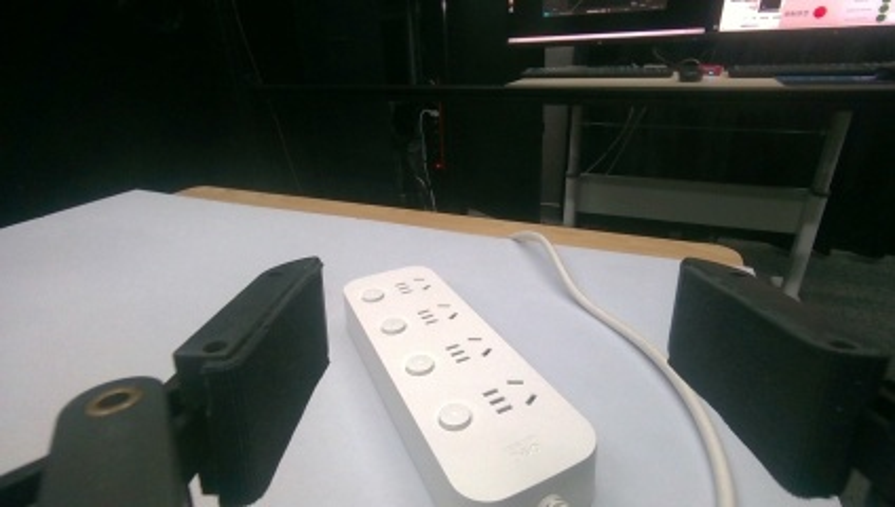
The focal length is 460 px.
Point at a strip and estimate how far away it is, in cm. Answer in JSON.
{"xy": [465, 389], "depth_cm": 22.3}
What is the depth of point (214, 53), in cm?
138.4
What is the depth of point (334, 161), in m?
1.731
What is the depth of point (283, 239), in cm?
49.6
